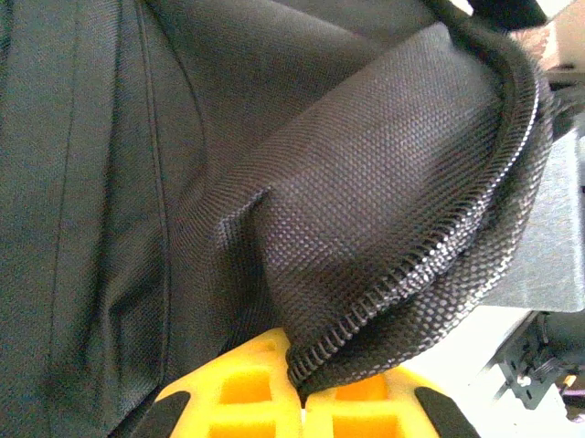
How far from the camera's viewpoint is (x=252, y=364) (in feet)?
0.240

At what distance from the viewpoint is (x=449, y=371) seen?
0.357 metres

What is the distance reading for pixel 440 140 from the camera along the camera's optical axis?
0.246 feet

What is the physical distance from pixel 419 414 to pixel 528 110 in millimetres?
61

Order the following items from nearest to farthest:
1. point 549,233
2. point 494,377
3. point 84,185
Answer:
point 549,233
point 84,185
point 494,377

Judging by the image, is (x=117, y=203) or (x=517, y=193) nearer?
(x=517, y=193)

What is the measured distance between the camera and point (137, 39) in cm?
18.3

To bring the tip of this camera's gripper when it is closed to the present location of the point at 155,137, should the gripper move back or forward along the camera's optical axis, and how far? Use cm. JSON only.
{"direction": "forward", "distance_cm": 7.8}

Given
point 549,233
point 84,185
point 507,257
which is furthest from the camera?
point 84,185

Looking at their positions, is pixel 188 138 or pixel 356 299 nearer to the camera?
pixel 356 299

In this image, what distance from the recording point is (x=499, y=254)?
0.062m

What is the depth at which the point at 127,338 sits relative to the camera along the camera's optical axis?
13.9cm

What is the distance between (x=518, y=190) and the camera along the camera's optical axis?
0.065 m

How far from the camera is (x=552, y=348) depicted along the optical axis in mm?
420

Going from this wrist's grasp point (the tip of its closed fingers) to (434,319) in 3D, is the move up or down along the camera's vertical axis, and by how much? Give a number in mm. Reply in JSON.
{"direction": "up", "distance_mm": 17}

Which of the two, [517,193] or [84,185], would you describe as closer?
[517,193]

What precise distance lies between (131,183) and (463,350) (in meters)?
0.366

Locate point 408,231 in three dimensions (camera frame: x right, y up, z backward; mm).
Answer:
(22, -2, -69)

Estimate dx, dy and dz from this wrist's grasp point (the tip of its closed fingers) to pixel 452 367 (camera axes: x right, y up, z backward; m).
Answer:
(0.159, -0.117, -0.267)

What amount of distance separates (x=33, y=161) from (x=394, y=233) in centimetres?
15.3

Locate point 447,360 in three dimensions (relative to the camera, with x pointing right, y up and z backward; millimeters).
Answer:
(155, -144, -360)

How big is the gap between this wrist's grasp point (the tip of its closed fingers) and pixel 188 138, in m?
0.117

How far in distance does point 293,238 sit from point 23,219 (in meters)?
0.121

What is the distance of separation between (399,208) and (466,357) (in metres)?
0.372

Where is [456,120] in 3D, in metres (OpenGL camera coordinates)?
(0.035, 0.021, -0.077)

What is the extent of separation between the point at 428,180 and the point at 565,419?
1.675ft

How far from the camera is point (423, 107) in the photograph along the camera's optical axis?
0.080 metres
